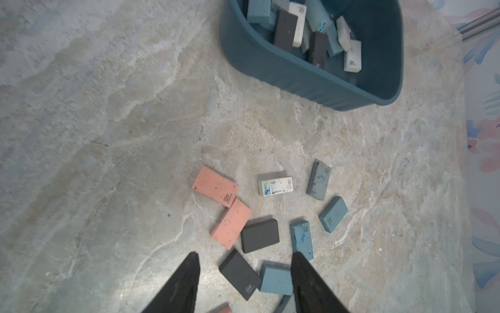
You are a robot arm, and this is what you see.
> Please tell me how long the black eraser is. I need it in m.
0.047 meters
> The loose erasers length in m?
0.046 meters
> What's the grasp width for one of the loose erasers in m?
0.028 meters
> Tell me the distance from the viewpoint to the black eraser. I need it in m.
0.183 meters
